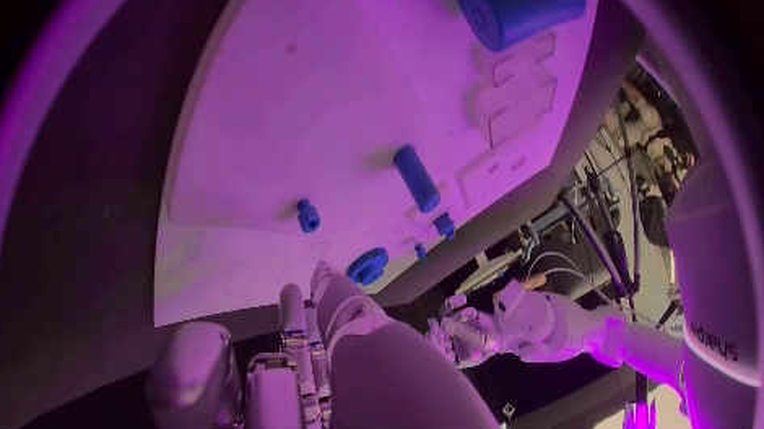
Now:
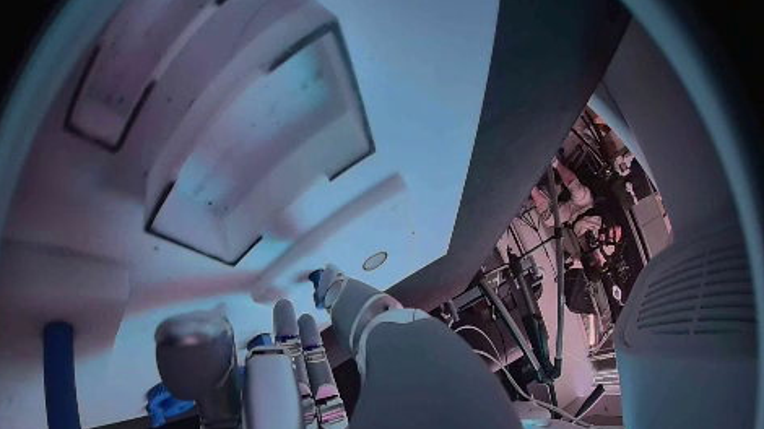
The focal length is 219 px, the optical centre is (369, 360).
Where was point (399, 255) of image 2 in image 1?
[525, 165]
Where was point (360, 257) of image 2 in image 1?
[512, 163]
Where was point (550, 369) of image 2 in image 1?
[630, 284]
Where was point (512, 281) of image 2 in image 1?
[592, 200]
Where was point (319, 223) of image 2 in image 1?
[505, 139]
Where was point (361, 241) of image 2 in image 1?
[517, 152]
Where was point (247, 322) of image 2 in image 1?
[445, 201]
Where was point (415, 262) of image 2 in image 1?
[530, 172]
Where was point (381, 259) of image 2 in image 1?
[519, 166]
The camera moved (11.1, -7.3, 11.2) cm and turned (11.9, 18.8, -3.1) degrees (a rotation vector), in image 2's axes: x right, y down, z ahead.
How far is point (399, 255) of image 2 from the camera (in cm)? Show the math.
In image 1: (525, 165)
Lens distortion: too large to triangulate
Depth ≈ 19.3 cm
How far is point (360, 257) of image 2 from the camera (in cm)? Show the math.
In image 1: (512, 163)
Lens distortion: too large to triangulate
Depth ≈ 15.5 cm
